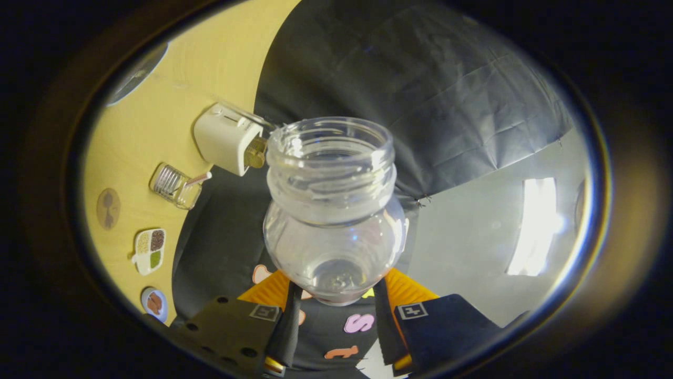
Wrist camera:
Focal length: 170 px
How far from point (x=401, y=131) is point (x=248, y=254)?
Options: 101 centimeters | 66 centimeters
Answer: 101 centimeters
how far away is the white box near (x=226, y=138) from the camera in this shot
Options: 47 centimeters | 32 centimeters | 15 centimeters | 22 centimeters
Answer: 32 centimeters
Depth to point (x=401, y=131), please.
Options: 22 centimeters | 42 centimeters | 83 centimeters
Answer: 83 centimeters
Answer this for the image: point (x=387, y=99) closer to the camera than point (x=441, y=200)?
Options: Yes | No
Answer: Yes
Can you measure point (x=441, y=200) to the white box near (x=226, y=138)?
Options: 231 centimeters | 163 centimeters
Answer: 163 centimeters
